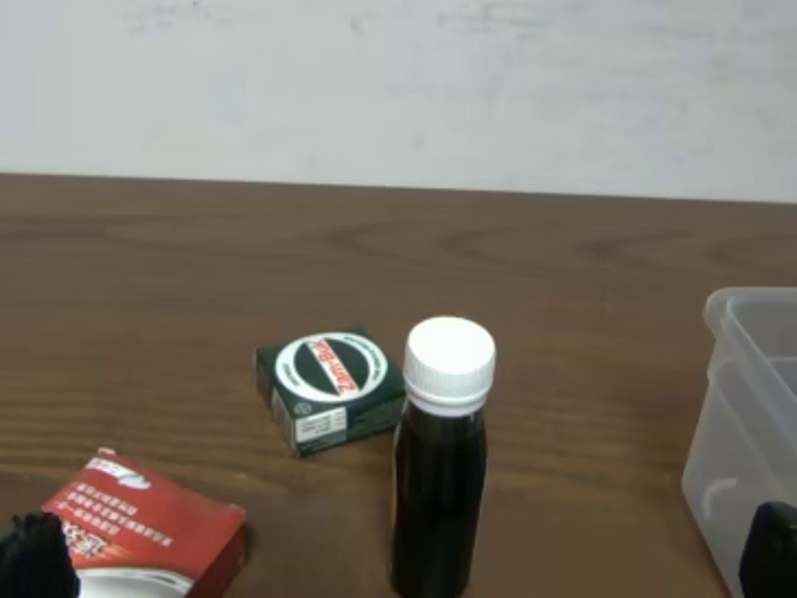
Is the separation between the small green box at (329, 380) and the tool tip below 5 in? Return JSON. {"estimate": false}
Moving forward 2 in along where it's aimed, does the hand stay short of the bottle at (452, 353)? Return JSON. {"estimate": true}
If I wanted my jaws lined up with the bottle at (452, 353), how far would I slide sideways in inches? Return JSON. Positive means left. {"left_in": -0.8}
